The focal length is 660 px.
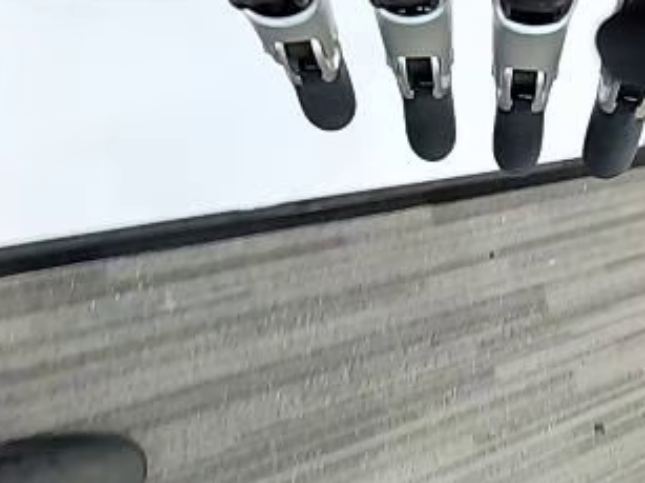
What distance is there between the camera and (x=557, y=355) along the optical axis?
2.088 ft

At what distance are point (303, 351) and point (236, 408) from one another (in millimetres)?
72

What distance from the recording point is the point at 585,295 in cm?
66.6

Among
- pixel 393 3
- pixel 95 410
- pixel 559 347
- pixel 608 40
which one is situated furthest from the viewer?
pixel 559 347

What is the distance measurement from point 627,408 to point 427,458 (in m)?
0.235

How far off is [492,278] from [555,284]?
0.075m

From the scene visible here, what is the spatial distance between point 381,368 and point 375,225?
0.137m

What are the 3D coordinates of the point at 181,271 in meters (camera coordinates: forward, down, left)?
(0.585, 0.027, 0.112)

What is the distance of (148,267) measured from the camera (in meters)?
0.581

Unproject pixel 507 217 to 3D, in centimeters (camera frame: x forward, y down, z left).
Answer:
(67.1, -2.7, -19.1)

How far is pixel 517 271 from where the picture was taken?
0.655 m

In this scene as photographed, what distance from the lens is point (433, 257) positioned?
639 mm

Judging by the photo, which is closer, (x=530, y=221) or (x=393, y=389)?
(x=393, y=389)

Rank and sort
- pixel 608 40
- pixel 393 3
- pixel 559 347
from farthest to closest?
1. pixel 559 347
2. pixel 393 3
3. pixel 608 40

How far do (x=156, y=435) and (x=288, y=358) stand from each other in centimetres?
11.8

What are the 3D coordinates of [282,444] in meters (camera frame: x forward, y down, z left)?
(0.557, 0.170, 0.033)

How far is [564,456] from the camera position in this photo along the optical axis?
1.982 feet

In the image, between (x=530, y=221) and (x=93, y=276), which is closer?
(x=93, y=276)

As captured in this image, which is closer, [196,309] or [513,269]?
[196,309]

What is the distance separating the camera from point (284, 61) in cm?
15.7

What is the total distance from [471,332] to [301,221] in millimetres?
191

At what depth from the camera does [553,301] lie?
654 mm

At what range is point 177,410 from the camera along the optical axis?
1.806 ft
